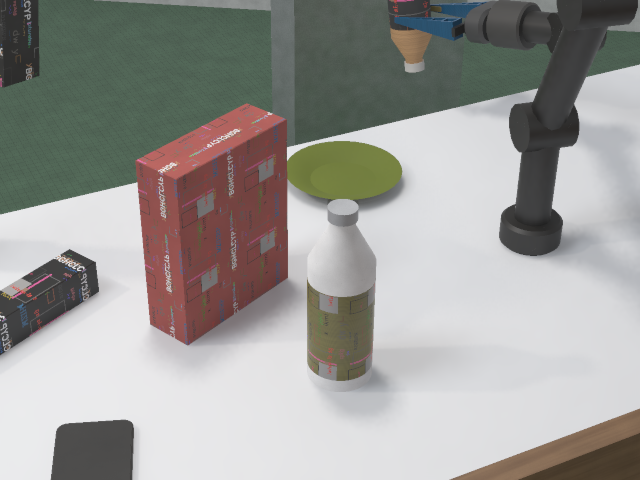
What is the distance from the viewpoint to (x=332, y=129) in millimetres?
2894

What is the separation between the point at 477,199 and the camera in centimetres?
153.7

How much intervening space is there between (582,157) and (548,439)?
22.83 inches

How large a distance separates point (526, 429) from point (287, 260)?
35.4cm

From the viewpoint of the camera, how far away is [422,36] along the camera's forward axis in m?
1.75

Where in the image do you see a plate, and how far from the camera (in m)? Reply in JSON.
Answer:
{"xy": [343, 170], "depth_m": 1.589}

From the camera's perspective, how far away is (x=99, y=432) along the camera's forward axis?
115.3 centimetres

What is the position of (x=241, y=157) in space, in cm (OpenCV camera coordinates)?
(-8.2, -8.6, 123.2)

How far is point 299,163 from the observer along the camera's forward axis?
158.5 centimetres

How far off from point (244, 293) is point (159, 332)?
4.11 inches

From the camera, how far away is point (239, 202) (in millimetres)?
1258

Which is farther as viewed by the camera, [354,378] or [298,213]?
[298,213]

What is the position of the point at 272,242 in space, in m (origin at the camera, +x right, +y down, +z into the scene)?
(-0.054, 0.003, 1.334)

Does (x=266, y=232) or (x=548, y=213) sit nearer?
(x=266, y=232)

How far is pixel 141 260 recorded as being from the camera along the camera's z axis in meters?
1.41

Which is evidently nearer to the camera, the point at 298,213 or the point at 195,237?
the point at 195,237

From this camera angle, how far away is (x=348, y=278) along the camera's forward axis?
1140 mm

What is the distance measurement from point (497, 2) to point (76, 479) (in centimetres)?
90.4
